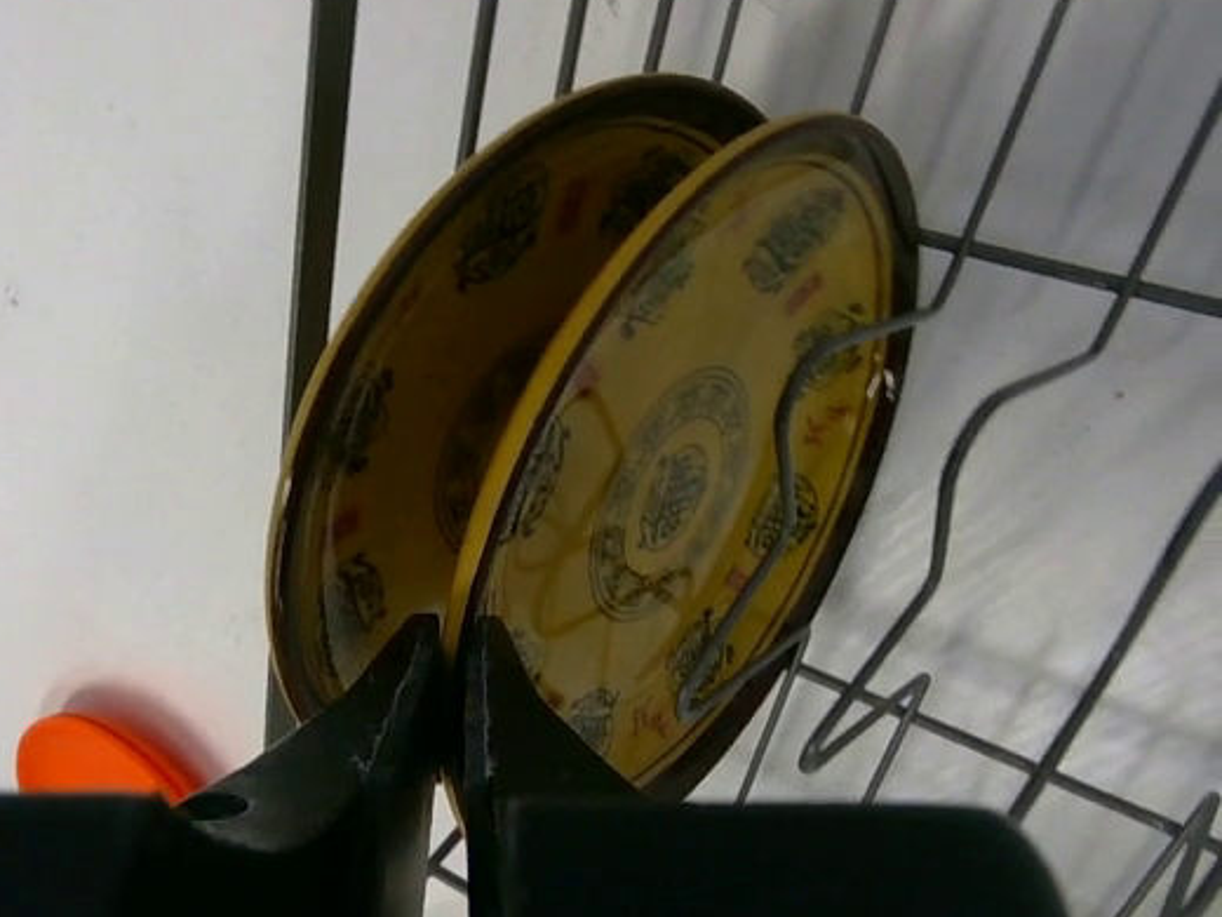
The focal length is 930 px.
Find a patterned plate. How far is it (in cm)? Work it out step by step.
Location: (414, 386)
Endpoints: (272, 648), (646, 75)
Span in pixels = sqrt((646 - 272)^2 + (648 - 75)^2) = 684 px
Real span ≈ 11.3 cm
Distance = focal length * real span / span in pixels = 930 * 11.3 / 684 = 15.4 cm
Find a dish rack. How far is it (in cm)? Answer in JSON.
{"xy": [1011, 645], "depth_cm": 23.0}
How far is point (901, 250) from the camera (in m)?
0.194
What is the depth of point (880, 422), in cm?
21.8
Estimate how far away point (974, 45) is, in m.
0.194
